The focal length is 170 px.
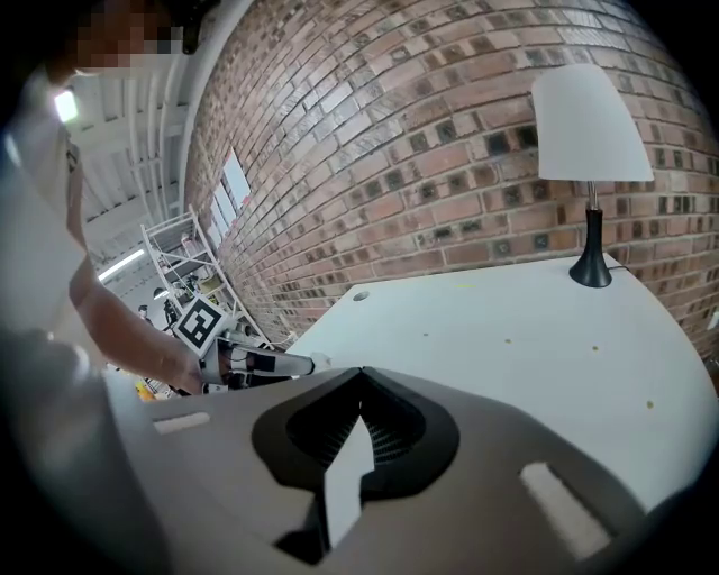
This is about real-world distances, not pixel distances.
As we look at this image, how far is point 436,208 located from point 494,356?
1.176ft

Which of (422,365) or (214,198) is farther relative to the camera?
(214,198)

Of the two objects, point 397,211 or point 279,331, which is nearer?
point 397,211

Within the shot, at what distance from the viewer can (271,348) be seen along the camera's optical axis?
201.2 centimetres

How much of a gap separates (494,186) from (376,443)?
48.4 cm

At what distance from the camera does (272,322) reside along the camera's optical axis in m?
1.529

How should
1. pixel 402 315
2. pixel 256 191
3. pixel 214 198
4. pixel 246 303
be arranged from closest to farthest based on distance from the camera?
pixel 402 315
pixel 256 191
pixel 214 198
pixel 246 303

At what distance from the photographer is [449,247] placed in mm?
425

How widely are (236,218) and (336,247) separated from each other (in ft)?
2.766

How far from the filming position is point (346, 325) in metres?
0.432

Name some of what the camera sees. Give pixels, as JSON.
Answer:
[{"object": "brick wall", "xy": [449, 135]}]

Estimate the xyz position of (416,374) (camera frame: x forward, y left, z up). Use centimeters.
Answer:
(22.8, -8.1, -13.2)

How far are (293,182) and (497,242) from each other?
69.8 centimetres

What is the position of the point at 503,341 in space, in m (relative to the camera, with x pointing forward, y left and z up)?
(0.203, -0.213, -0.085)

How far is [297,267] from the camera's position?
0.830 meters

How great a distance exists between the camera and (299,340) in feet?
1.489

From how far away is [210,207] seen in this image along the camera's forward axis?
1.090 m

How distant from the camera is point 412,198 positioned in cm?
40.9
